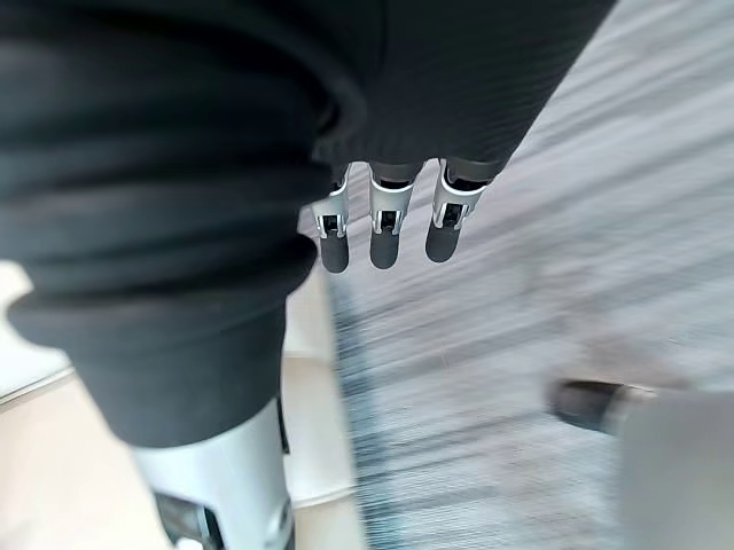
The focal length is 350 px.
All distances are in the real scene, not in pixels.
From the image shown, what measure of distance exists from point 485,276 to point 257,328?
57.2 centimetres

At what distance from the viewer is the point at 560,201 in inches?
22.21

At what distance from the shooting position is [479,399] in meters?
0.542

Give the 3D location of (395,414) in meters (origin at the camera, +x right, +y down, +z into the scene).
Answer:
(0.063, 0.212, 0.588)

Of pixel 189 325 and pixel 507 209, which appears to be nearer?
pixel 189 325

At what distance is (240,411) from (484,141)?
3.16 inches

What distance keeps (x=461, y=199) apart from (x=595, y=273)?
487 mm

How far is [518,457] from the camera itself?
50.4 cm

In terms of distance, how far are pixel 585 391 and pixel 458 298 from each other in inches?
8.71

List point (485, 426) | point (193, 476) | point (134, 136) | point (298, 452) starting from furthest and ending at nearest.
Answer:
point (485, 426)
point (298, 452)
point (193, 476)
point (134, 136)

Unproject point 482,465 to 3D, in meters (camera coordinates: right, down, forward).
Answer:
(0.186, 0.265, 0.520)

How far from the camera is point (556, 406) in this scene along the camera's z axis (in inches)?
19.68

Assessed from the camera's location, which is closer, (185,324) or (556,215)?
(185,324)

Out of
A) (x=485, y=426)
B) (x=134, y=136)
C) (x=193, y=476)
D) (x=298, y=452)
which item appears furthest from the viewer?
(x=485, y=426)

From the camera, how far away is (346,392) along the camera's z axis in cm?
63.5

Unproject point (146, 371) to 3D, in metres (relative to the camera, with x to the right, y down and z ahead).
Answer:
(-0.033, 0.013, 0.054)

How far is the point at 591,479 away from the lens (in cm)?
46.6

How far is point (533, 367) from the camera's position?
1.715ft

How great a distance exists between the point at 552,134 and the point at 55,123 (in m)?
0.713

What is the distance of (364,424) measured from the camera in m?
0.607

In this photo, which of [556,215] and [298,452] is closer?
[298,452]

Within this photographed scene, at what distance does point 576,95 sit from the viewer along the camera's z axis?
59.6cm

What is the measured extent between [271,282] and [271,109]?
0.085ft
